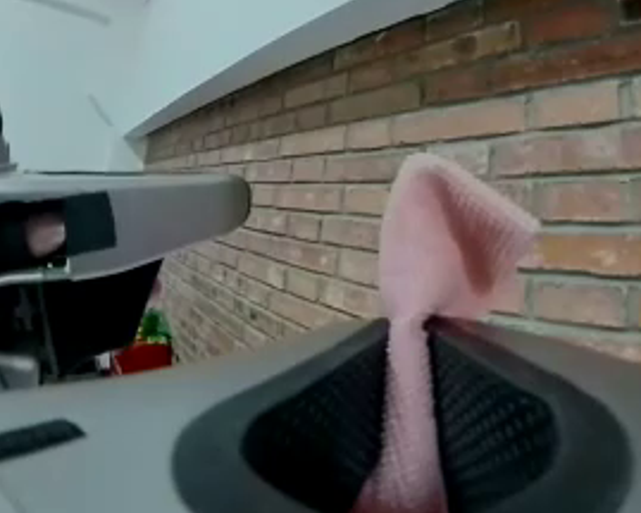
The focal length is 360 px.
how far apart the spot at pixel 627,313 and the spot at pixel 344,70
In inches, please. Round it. Approx. 25in
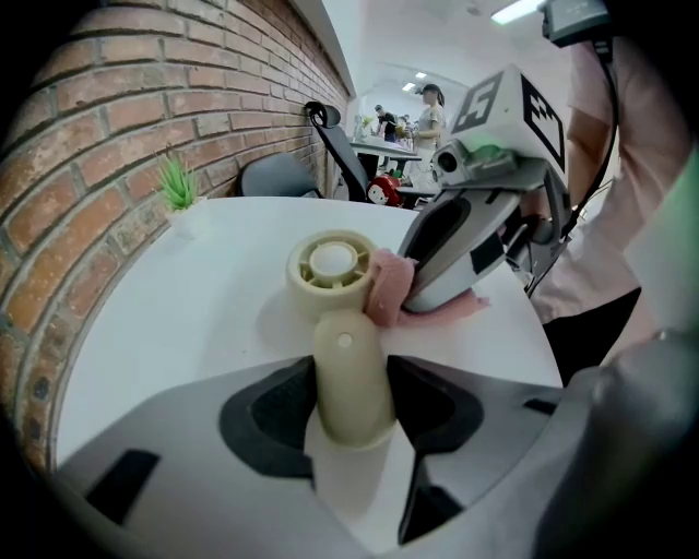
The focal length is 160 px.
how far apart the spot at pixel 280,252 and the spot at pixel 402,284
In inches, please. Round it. Approx. 6in
